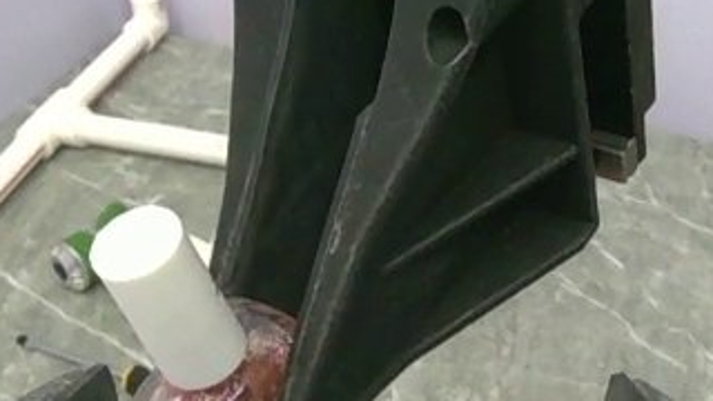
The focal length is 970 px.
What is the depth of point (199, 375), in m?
0.166
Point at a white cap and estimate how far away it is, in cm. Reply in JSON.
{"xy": [148, 263], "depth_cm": 14.7}
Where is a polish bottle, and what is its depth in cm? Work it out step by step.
Pixel: (215, 337)
Edges: (139, 386), (290, 346)
Span in pixels = sqrt((290 - 139)^2 + (386 - 346)^2) = 156 px
Actual span ≈ 2.8 cm
Distance = focal length * actual span / span in pixels = 970 * 2.8 / 156 = 17.4 cm
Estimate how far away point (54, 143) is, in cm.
82.3
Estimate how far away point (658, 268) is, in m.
0.709
